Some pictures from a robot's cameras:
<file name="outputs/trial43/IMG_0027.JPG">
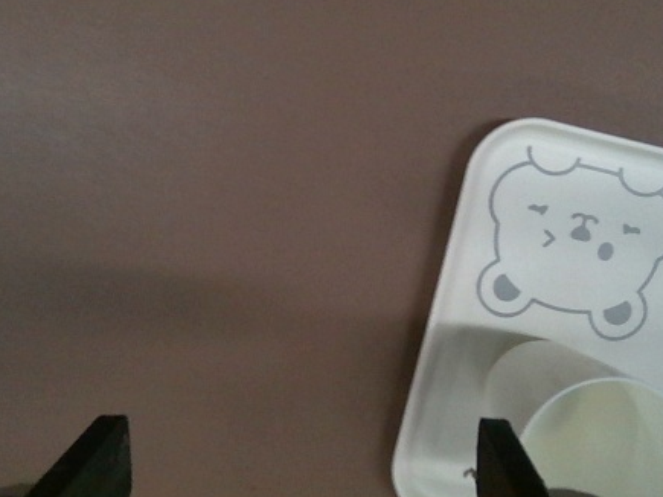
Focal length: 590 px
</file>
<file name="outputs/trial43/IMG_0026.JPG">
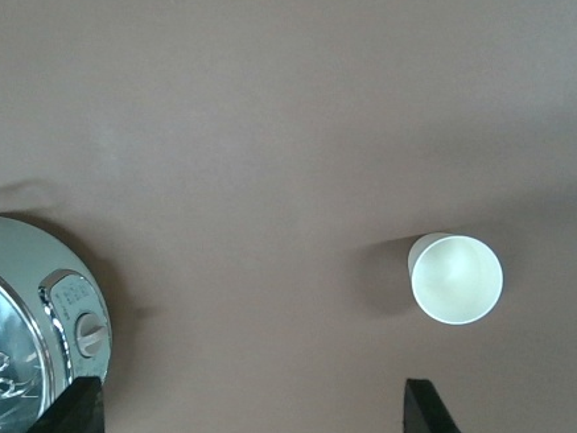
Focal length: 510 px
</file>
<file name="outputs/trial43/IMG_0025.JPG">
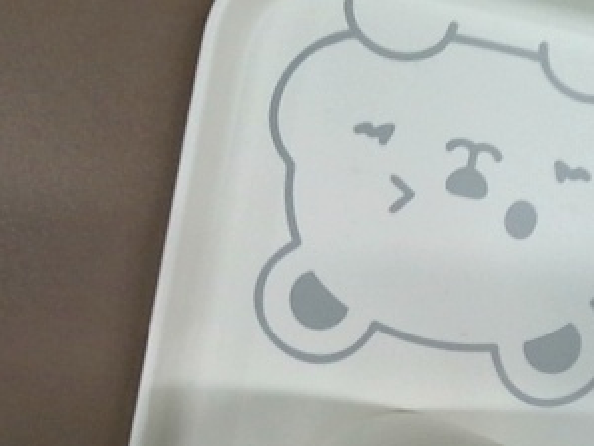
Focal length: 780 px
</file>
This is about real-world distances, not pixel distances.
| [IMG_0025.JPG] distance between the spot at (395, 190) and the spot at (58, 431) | 4.2in |
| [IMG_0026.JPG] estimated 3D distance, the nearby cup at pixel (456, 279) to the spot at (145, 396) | 14.0in |
